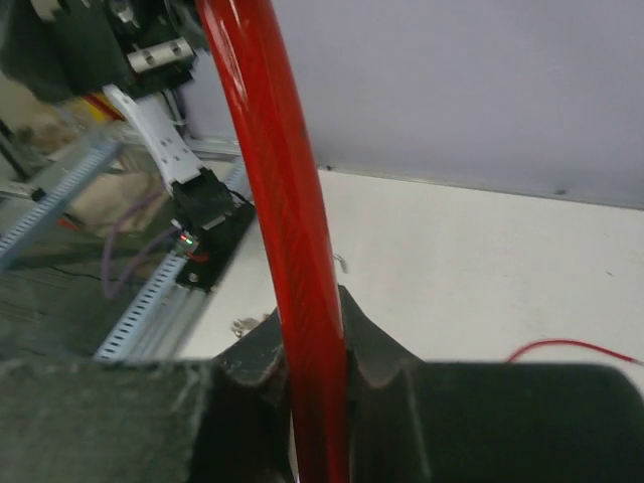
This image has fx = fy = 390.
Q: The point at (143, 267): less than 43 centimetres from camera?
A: no
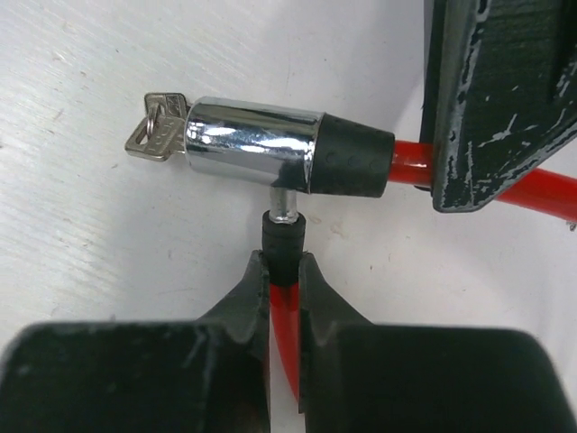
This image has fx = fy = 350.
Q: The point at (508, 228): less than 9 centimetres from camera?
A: no
